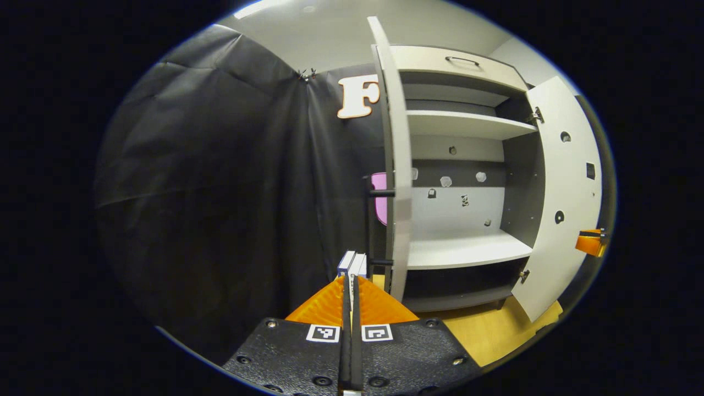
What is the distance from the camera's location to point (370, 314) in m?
0.074

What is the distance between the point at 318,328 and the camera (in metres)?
0.057
